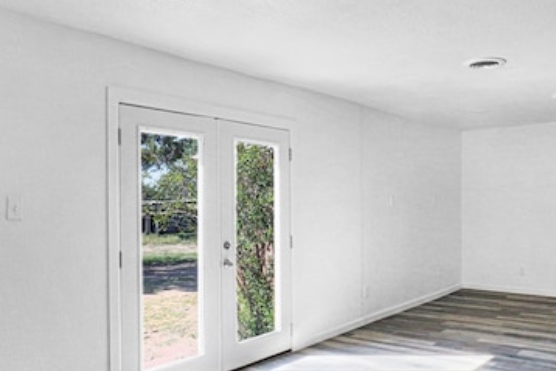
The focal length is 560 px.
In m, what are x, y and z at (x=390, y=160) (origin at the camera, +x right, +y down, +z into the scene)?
(1.34, -0.29, 6.70)

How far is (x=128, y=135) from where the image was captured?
3718 mm

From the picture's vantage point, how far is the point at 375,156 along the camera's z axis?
639cm

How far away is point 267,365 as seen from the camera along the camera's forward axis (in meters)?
4.63

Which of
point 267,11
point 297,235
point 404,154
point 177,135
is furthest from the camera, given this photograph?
point 404,154

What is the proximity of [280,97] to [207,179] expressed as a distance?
1181 millimetres

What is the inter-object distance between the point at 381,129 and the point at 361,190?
2.82ft

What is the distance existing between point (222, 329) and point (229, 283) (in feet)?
1.21

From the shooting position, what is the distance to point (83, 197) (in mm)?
3455

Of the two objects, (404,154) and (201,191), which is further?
(404,154)

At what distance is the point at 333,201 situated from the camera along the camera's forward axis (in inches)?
223

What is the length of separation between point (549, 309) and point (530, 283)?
44.5 inches

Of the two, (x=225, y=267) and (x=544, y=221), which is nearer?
(x=225, y=267)

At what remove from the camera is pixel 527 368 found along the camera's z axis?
4.40 meters

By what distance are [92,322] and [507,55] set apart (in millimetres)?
3411

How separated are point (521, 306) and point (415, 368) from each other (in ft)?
10.5

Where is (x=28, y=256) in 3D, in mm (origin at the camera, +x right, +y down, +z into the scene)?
(-1403, 406, 3160)

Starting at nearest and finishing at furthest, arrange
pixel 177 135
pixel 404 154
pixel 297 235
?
pixel 177 135, pixel 297 235, pixel 404 154

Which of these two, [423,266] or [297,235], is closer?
[297,235]

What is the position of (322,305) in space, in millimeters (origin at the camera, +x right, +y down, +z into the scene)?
(438, 1184, 5482)

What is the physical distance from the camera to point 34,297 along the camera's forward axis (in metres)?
3.17

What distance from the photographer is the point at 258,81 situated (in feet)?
15.7

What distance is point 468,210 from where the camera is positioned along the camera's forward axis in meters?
8.49
